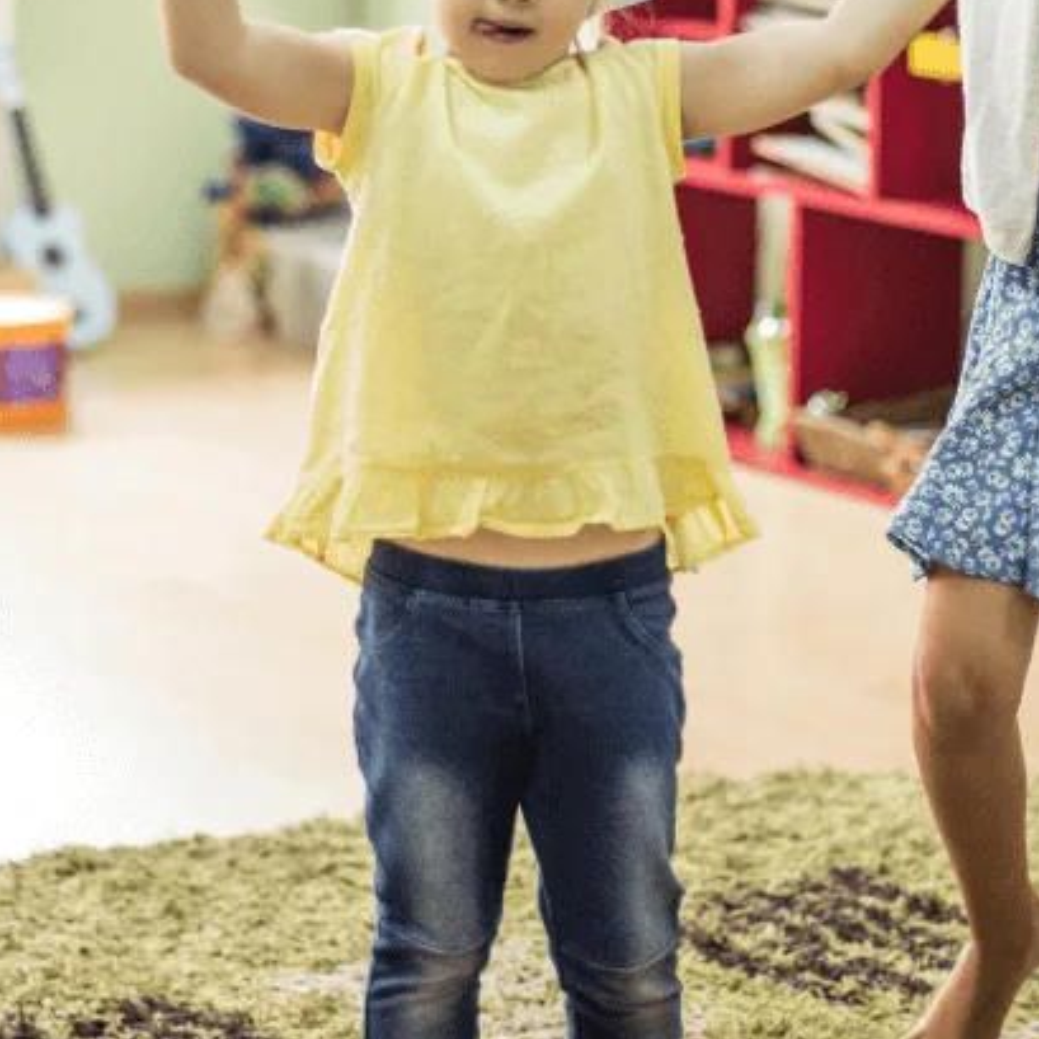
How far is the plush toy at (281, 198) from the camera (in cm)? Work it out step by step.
Edges: (290, 130), (239, 338)
True size ≈ 37.9 cm
Apparent size = sqrt((290 - 239)^2 + (338 - 130)^2) = 214 px
Focal length ≈ 3140 px
Distance from the camera = focal length * true size / apparent size = 3140 * 37.9 / 214 = 556.1 cm
